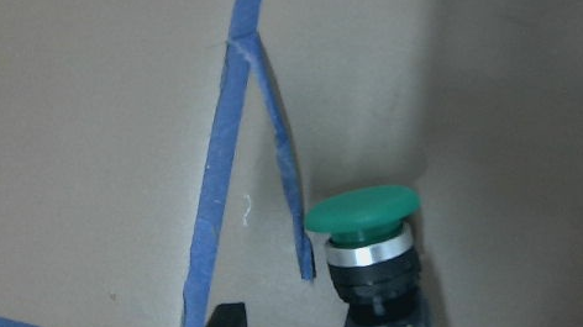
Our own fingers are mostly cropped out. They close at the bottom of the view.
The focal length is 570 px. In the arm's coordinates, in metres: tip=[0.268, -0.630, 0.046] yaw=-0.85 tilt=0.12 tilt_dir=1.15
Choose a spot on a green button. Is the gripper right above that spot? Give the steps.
Green button: pixel (364, 216)
Going straight down, the gripper lands at: (416, 289)
Offset right in the image ≈ -0.016 m
Offset up in the image ≈ 0.024 m
Image right, in the arm's axes = (cos(yaw), sin(yaw)) = (cos(-0.85), sin(-0.85)) = (0.660, -0.751)
Image up, in the arm's axes = (-sin(yaw), cos(yaw)) = (0.751, 0.660)
Move = offset right · image right + offset up · image up = -0.016 · (0.660, -0.751) + 0.024 · (0.751, 0.660) = (0.007, 0.028) m
New position = tip + move = (0.268, -0.630) + (0.007, 0.028) = (0.275, -0.602) m
Distance to move = √(0.007² + 0.028²) = 0.029 m
Lined up (within 0.02 m)? 0.029 ≥ 0.02, so no
